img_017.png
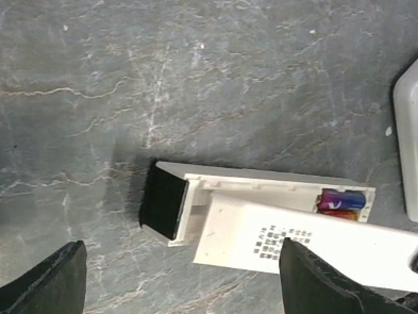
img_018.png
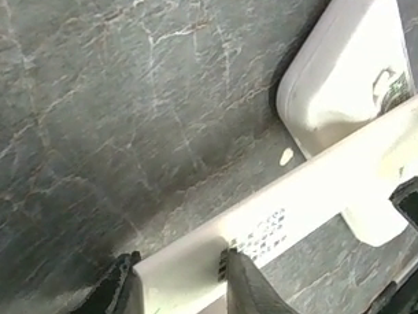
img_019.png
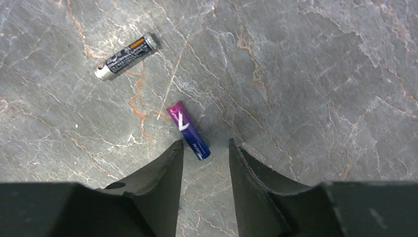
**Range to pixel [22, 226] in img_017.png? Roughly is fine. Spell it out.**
one hundred fifty-five millimetres

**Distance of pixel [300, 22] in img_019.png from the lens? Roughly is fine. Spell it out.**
one hundred thirty-three millimetres

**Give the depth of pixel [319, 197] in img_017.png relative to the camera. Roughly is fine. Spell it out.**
two hundred thirty-three millimetres

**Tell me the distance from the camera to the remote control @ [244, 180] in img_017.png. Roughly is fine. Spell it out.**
one hundred ninety-two millimetres

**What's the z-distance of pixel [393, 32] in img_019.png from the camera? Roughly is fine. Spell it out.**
one hundred thirty-six millimetres

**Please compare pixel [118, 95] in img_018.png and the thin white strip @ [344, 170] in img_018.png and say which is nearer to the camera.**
pixel [118, 95] in img_018.png

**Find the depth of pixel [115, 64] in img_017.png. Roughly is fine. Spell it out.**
one hundred sixty-three millimetres

